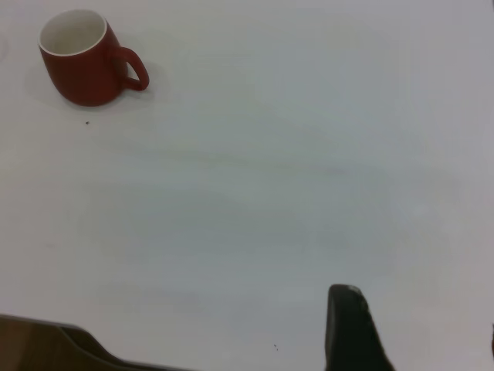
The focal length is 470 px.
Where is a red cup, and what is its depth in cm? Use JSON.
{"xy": [81, 61], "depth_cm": 52.7}
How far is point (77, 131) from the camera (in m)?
0.59
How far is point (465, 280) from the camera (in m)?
0.48
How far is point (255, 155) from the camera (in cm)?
56.1
